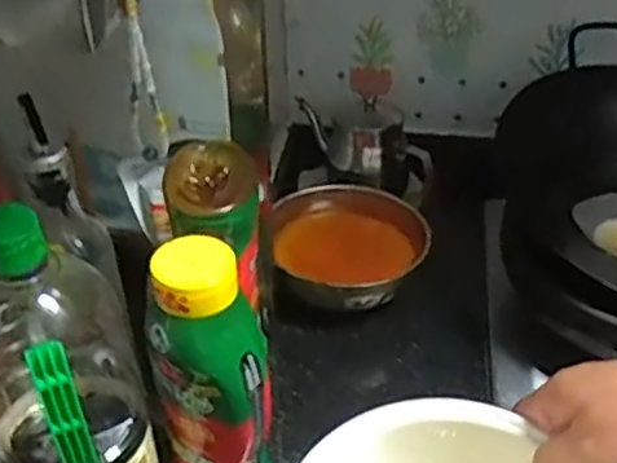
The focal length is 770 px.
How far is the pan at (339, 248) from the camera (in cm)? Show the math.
Edges: (270, 242), (431, 242)
Physical size ≈ 16.9 cm
Size in pixels = 431 - 270 = 161 px
Distance from the camera = focal length · physical size / size in pixels = 770 · 16.9 / 161 = 80.8 cm
